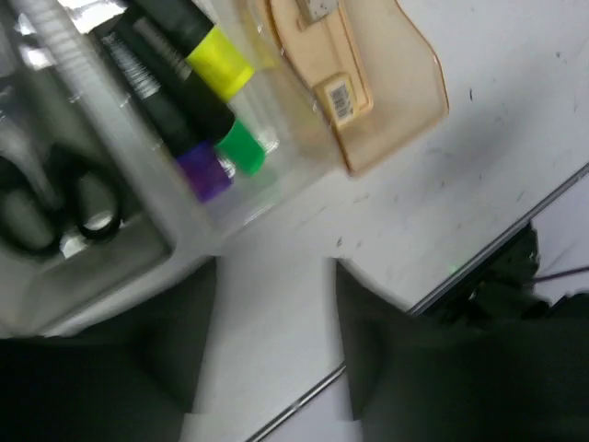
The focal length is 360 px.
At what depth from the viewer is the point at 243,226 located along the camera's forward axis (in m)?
0.254

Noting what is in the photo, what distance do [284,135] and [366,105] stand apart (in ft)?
0.229

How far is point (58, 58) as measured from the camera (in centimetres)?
17.9

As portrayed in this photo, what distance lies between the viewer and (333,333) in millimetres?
328

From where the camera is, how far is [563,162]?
0.410 meters

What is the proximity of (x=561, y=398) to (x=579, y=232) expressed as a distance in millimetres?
552

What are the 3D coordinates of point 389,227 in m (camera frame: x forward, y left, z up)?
(0.318, -0.090, -0.003)

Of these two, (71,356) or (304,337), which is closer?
(71,356)

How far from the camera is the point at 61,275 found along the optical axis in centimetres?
21.1

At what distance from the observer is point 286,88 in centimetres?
23.7

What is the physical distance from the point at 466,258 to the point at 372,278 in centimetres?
12.8

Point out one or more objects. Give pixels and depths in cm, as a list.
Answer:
- grey bin [101,276]: 22.2 cm
- beige eraser [336,97]: 25.5 cm

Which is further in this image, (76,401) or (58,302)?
(58,302)

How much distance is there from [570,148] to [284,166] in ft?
1.183

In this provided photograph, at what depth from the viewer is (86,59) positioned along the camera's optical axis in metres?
0.184

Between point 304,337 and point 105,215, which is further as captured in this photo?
point 304,337

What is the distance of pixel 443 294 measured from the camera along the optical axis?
0.383 meters

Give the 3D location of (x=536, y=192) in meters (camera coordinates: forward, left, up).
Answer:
(0.404, -0.281, 0.036)
